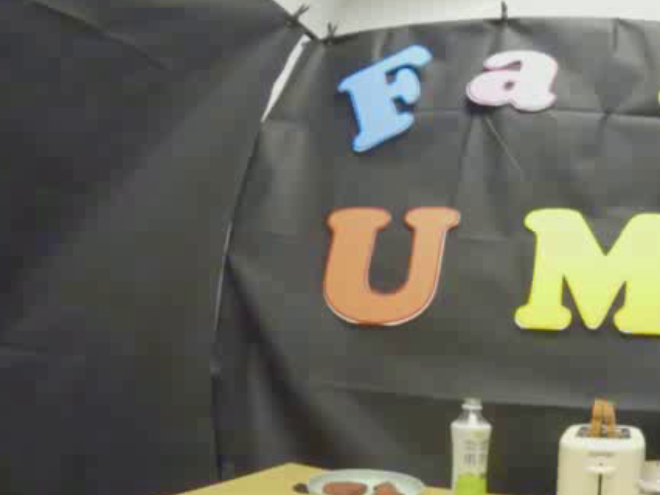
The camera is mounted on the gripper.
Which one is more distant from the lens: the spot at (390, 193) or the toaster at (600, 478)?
The more distant is the spot at (390, 193).
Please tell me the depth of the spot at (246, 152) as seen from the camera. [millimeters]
1410 mm from the camera.
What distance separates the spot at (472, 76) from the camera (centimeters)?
Around 124.9 cm.
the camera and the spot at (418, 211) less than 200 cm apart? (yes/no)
Yes
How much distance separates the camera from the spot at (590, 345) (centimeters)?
84.4 cm or so.
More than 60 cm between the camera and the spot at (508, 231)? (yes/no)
Yes
